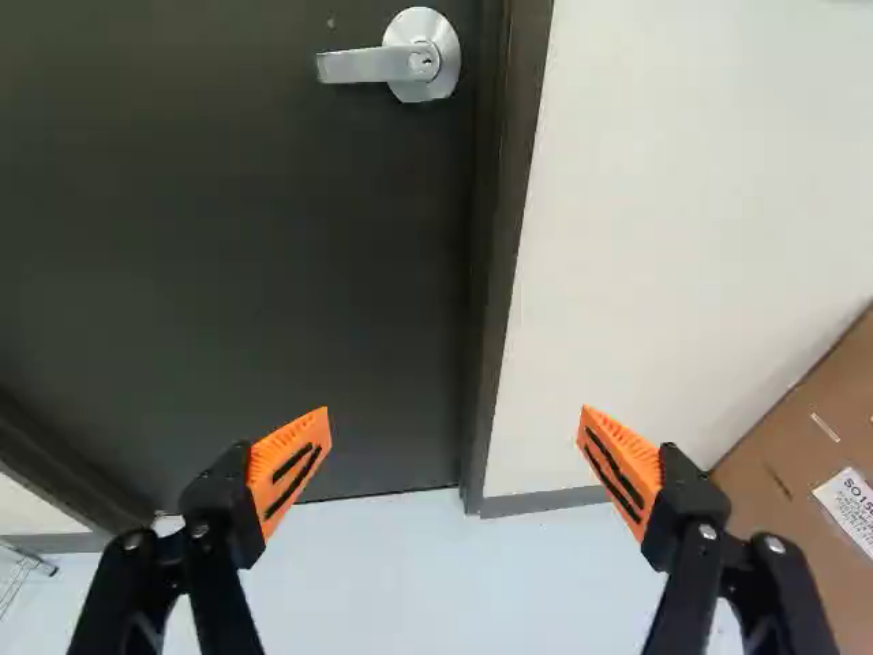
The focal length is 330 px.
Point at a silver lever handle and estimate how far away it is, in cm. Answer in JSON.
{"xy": [375, 64], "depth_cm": 30.1}
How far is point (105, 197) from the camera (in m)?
0.42
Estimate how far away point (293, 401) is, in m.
0.69
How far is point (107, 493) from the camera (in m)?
0.78
